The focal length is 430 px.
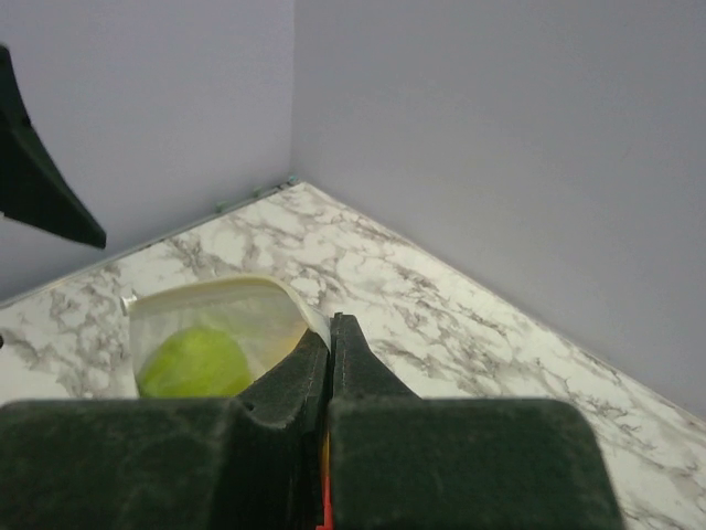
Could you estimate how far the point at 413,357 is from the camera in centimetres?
68.9

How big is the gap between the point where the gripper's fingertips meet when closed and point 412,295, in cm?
65.6

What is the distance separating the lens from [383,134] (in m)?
0.855

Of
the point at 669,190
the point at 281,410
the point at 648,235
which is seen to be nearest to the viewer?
the point at 281,410

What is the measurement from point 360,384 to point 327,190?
0.970m

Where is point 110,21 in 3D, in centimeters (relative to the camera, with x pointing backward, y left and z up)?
(-62.2, 35.8, 35.9)

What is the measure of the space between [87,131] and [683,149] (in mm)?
855

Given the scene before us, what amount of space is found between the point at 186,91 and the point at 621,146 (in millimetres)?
707

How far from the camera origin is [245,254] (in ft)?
2.689

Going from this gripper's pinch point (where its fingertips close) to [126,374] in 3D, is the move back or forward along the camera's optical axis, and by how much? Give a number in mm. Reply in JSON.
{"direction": "forward", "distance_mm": 447}

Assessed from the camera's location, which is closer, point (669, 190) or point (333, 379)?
point (333, 379)

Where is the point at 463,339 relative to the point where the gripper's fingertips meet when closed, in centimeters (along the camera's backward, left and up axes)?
(-58.2, -18.8, -10.1)

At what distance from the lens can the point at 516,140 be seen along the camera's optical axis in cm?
68.6

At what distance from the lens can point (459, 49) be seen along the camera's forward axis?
685 mm

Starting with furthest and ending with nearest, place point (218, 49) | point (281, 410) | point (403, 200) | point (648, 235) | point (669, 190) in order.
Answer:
point (403, 200) → point (218, 49) → point (648, 235) → point (669, 190) → point (281, 410)

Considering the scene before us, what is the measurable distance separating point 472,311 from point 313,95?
56.0 centimetres

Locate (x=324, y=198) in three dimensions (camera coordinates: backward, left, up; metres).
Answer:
(-1.007, 0.073, 0.162)

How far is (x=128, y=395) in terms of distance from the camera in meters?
0.574

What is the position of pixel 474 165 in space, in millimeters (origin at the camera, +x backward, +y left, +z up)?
(-752, -206, 180)

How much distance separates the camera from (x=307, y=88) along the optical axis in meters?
0.930

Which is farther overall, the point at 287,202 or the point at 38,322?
the point at 287,202

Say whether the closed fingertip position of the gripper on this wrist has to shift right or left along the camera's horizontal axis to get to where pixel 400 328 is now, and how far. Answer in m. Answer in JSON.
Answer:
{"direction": "right", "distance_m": 0.081}

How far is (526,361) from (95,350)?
667 millimetres

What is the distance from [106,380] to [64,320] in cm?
14.0

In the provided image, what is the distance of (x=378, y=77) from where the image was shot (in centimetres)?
80.3

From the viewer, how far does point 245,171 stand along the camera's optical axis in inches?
38.11

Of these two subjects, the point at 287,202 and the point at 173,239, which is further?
the point at 287,202
